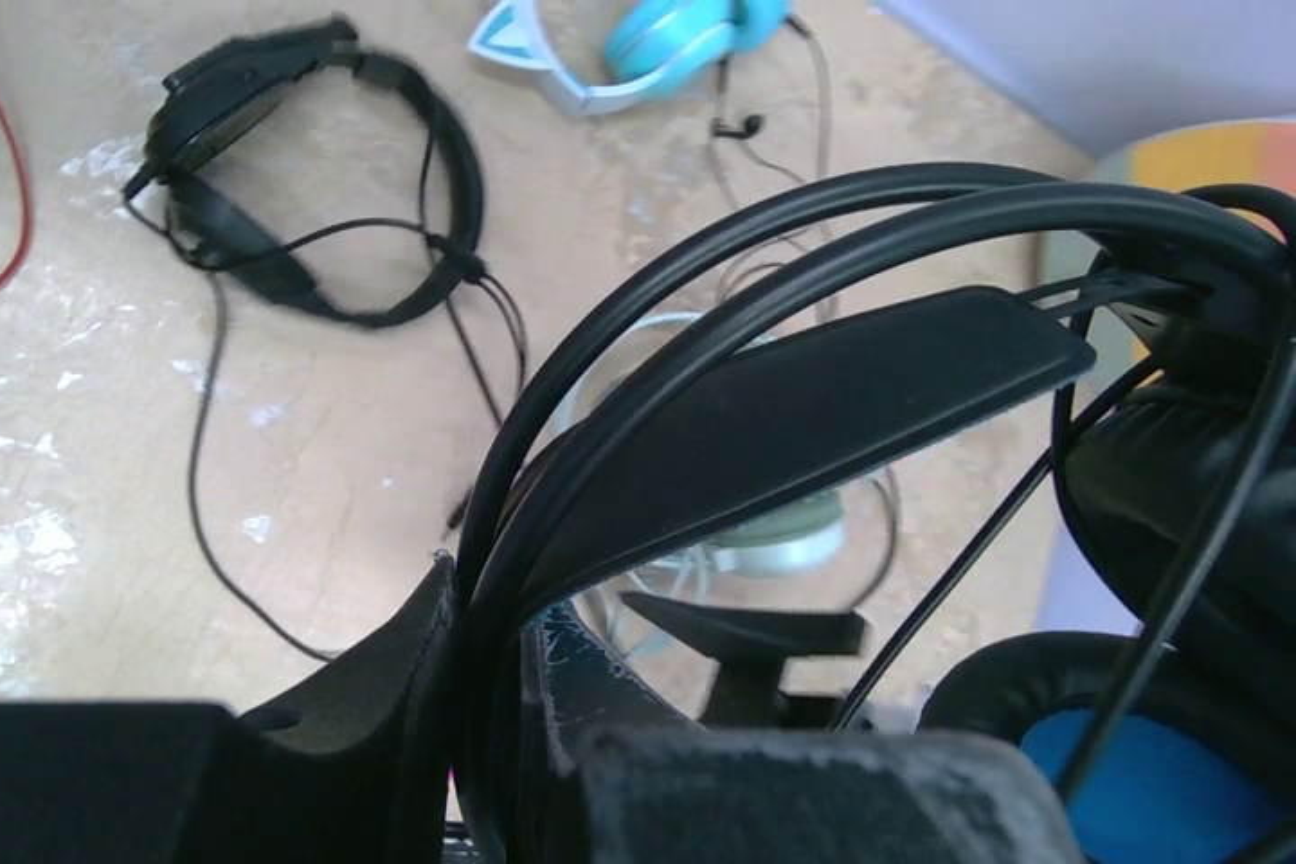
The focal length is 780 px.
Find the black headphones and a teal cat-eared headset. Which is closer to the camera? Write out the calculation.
Black headphones: pixel (227, 85), depth ≈ 39.4 cm
Teal cat-eared headset: pixel (652, 49), depth ≈ 49.2 cm
Comparison: 39.4 < 49.2
Closer to the camera: black headphones
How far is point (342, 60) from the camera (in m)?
0.441
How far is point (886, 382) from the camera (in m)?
0.110
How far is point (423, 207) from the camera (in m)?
0.502
